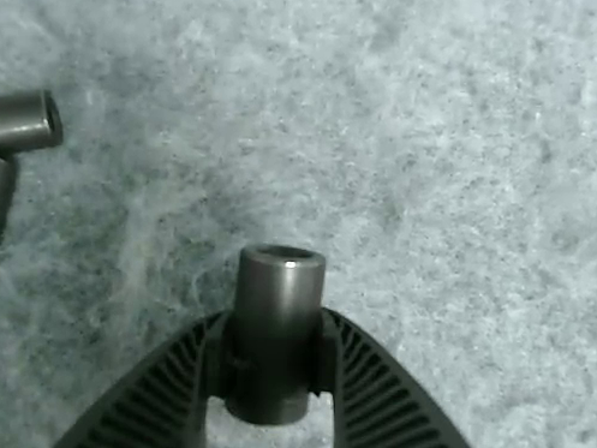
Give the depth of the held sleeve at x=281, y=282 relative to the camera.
11.6 centimetres
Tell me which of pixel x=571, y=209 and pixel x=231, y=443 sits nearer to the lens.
pixel x=231, y=443
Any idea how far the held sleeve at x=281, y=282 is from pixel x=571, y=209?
12.3 centimetres
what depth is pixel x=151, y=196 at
17.1 centimetres
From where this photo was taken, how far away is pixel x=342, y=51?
19.9 centimetres
